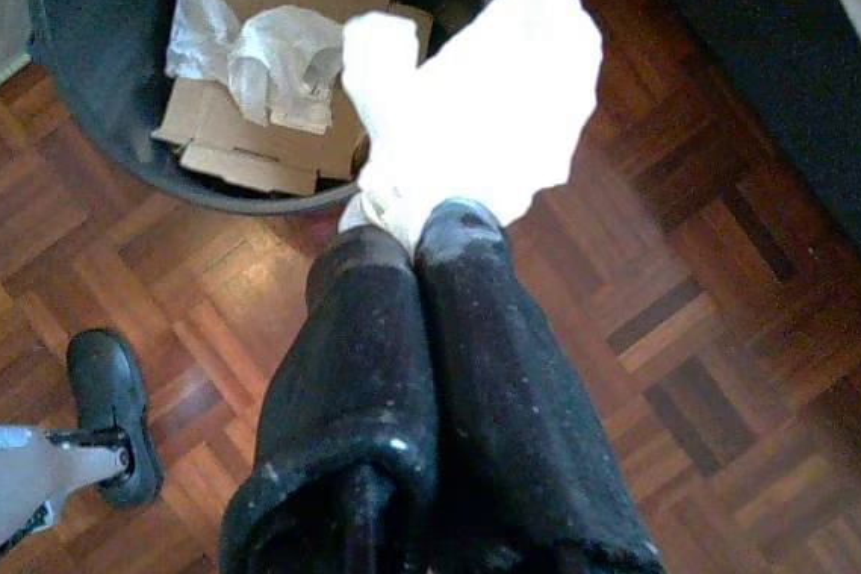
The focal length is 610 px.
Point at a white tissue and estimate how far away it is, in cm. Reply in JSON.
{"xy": [481, 124], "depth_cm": 10.0}
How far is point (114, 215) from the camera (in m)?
0.663
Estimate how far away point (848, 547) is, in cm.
66.6
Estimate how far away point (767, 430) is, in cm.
66.4
